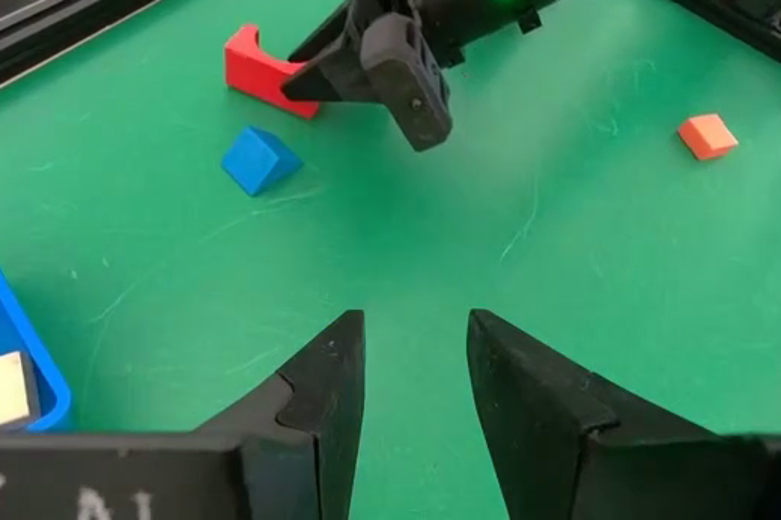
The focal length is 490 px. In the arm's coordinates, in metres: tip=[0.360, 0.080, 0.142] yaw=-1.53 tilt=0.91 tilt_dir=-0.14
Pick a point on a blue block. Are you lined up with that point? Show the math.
Blue block: pixel (262, 160)
Going straight down, the gripper lands at: (327, 446)
Gap right in the image: about -0.046 m
Gap up in the image: about 0.149 m
Image right, in the arm's axes = (cos(yaw), sin(yaw)) = (cos(-1.53), sin(-1.53)) = (0.041, -0.999)
Image up, in the arm's axes = (-sin(yaw), cos(yaw)) = (0.999, 0.041)
Move = gap right * image right + gap up * image up = -0.046 * (0.041, -0.999) + 0.149 * (0.999, 0.041) = (0.147, 0.052) m
Target = tip + move = (0.360, 0.080) + (0.147, 0.052) = (0.507, 0.132) m
Distance to move = sqrt(0.147^2 + 0.052^2) = 0.156 m
Lined up (within 0.02 m)? 0.156 >= 0.02, so no
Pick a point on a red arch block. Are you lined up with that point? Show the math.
Red arch block: pixel (255, 71)
Going straight down, the gripper lands at: (327, 446)
Gap right in the image: about -0.057 m
Gap up in the image: about 0.211 m
Image right, in the arm's axes = (cos(yaw), sin(yaw)) = (cos(-1.53), sin(-1.53)) = (0.041, -0.999)
Image up, in the arm's axes = (-sin(yaw), cos(yaw)) = (0.999, 0.041)
Move = gap right * image right + gap up * image up = -0.057 * (0.041, -0.999) + 0.211 * (0.999, 0.041) = (0.208, 0.066) m
Target = tip + move = (0.360, 0.080) + (0.208, 0.066) = (0.568, 0.146) m
Distance to move = sqrt(0.208^2 + 0.066^2) = 0.218 m
Lined up (within 0.02 m)? 0.218 >= 0.02, so no
